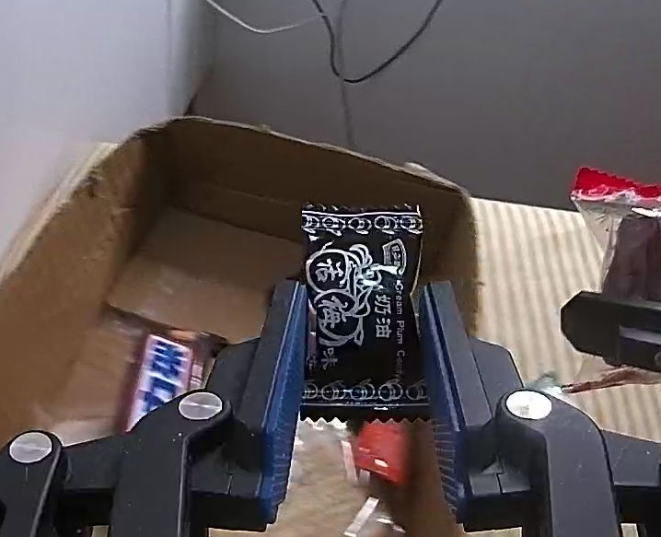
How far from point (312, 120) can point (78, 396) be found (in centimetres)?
53.6

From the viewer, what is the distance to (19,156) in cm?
27.7

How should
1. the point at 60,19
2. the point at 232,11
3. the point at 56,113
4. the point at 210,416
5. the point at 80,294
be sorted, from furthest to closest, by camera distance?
1. the point at 232,11
2. the point at 56,113
3. the point at 60,19
4. the point at 80,294
5. the point at 210,416

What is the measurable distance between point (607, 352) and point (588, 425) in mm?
80

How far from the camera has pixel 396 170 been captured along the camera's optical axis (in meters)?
0.266

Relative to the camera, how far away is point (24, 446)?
0.071 metres

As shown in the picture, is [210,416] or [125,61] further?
[125,61]

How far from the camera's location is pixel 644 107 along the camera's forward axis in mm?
637

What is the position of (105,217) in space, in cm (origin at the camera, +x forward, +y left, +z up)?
(25.2, 10.6, 2.0)

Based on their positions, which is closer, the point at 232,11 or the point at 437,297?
the point at 437,297

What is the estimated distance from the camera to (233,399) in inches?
3.43

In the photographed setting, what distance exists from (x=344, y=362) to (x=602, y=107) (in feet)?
2.179

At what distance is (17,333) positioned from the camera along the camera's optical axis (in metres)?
0.198

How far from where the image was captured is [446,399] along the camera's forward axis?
0.293 ft

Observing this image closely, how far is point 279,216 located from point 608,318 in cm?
19.4

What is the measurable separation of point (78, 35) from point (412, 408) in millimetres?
312

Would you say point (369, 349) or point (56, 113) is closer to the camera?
point (369, 349)

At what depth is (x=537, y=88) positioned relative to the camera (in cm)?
63.6

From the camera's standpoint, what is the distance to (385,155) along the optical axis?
28.61 inches

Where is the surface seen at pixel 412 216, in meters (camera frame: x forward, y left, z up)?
(0.129, -0.019, 0.012)

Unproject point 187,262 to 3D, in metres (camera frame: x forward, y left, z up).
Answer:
(0.285, 0.073, 0.001)

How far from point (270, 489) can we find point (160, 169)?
24.2 centimetres

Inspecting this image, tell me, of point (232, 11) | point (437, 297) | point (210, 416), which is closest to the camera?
point (210, 416)
